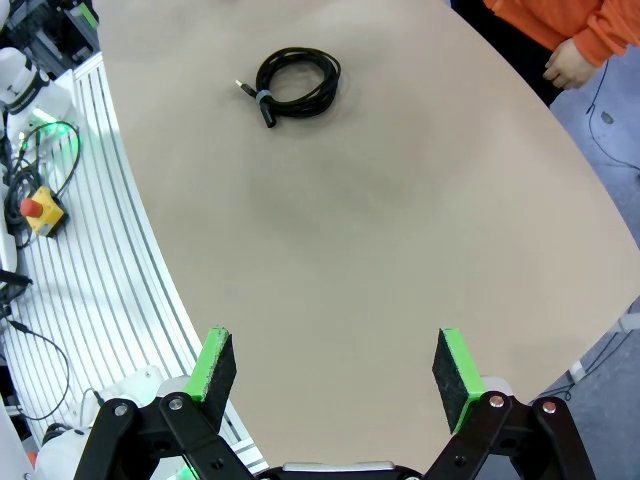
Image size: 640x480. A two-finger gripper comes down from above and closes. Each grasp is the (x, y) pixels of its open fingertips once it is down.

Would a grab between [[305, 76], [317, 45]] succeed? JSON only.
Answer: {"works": true}

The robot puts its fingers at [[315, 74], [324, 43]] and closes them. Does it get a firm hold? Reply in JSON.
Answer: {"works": false, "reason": "slips"}

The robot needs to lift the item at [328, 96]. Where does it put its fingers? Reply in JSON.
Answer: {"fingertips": [[305, 89], [348, 98]]}

